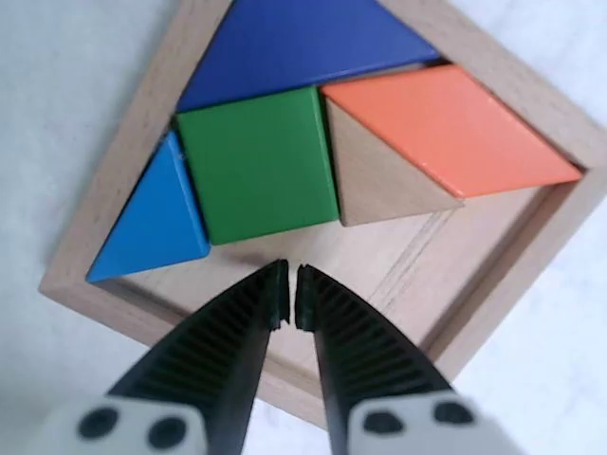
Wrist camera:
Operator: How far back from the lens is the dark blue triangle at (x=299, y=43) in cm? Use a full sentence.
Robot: The estimated depth of the dark blue triangle at (x=299, y=43) from the camera is 10.8 centimetres.
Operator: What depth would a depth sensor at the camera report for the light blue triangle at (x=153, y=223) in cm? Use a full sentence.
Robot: From where the picture was taken, the light blue triangle at (x=153, y=223) is about 11.8 centimetres away.
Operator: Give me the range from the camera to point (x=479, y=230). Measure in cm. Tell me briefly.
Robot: Point (x=479, y=230) lies at roughly 13.2 centimetres from the camera.
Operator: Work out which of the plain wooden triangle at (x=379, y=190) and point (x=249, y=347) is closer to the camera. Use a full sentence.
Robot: Between the plain wooden triangle at (x=379, y=190) and point (x=249, y=347), the one that comes first in depth is point (x=249, y=347).
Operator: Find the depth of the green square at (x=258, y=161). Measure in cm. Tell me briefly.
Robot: The depth of the green square at (x=258, y=161) is 11.4 centimetres.
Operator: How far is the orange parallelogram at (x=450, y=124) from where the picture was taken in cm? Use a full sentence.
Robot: The orange parallelogram at (x=450, y=124) is at a depth of 11.5 centimetres.
